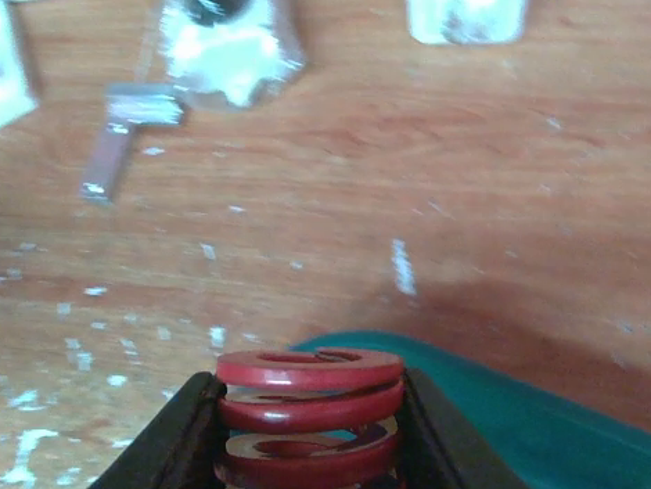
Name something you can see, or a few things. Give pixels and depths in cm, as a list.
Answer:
- smooth teal plastic tray [589, 450]: 17.1 cm
- large spring [309, 396]: 7.4 cm

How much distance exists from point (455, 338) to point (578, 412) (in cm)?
7.8

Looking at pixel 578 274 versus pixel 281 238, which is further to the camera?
pixel 281 238

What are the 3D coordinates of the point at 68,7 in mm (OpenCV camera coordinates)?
(-187, -173, 373)

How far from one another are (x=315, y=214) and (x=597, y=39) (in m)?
0.174

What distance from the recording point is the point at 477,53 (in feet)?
0.948

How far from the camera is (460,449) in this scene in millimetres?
66

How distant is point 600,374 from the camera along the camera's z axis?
21.5 cm

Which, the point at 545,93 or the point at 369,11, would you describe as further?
the point at 369,11

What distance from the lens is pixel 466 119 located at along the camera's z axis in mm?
273

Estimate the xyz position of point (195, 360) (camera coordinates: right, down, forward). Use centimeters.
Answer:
(-5.9, 5.3, 24.7)

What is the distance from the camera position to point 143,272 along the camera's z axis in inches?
10.70

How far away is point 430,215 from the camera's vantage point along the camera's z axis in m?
0.256

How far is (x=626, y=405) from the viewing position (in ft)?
0.688

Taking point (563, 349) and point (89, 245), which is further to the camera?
point (89, 245)

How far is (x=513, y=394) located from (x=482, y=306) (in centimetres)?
7.9

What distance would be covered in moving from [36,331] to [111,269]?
4.8cm

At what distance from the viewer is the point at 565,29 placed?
0.933 feet
